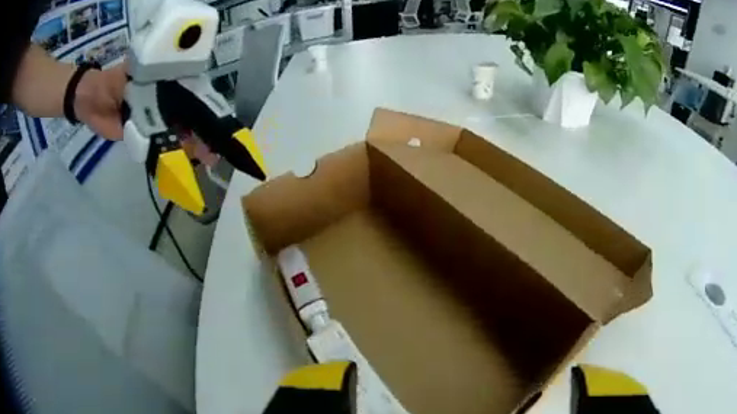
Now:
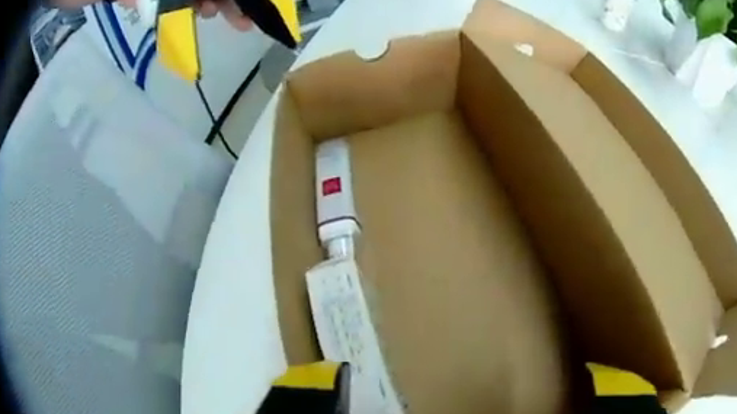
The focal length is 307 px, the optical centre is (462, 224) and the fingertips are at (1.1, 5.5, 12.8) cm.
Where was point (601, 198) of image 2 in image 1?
[504, 240]
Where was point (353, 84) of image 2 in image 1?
[296, 200]
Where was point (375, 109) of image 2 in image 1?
[315, 217]
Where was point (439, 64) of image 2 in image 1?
[355, 171]
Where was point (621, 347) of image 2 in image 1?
[546, 324]
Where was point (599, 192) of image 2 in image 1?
[501, 236]
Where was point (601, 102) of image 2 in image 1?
[483, 167]
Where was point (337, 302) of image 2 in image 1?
[337, 351]
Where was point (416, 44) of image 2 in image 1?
[336, 158]
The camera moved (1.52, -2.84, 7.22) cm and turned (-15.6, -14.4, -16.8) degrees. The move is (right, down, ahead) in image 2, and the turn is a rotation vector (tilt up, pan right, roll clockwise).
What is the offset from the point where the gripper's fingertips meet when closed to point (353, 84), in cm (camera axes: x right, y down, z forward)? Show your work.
Match in image 1: (296, 200)
Lens distortion: too large to triangulate
Depth by eye ≈ 22.3 cm
Right of the camera ≈ -9.0 cm
Down from the camera ≈ -11.5 cm
From the fingertips = (right, down, depth) - fingertips = (-9.0, -11.5, 22.3) - (1.1, 5.5, 12.8) = (-10.1, -17.0, 9.5) cm
Would the fingertips close on that exact spot? no
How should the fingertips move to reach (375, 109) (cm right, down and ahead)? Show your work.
Match in image 1: (315, 217)
Lens distortion: too large to triangulate
Depth by eye ≈ 25.3 cm
Right of the camera ≈ -7.8 cm
Down from the camera ≈ -10.2 cm
From the fingertips = (right, down, depth) - fingertips = (-7.8, -10.2, 25.3) - (1.1, 5.5, 12.8) = (-8.9, -15.7, 12.5) cm
Would the fingertips close on that exact spot? no
